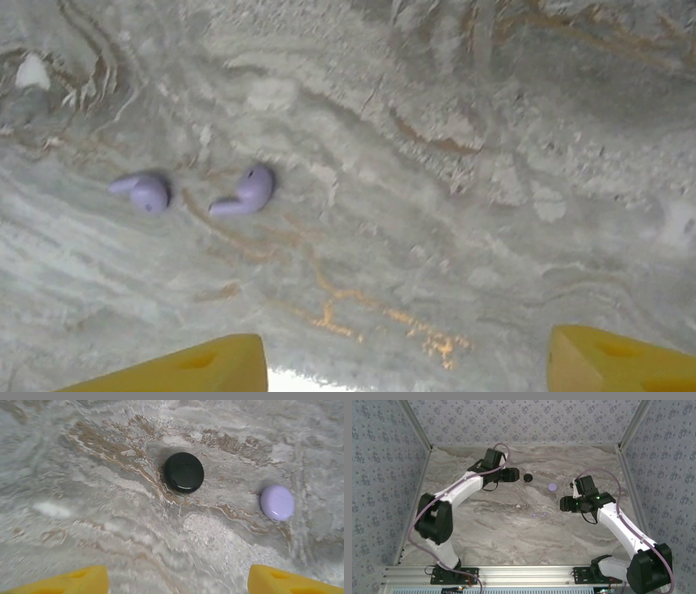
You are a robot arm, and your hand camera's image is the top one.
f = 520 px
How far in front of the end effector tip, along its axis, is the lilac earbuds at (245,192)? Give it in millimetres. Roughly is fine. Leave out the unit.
124
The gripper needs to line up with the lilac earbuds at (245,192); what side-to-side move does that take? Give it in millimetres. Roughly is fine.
left 66
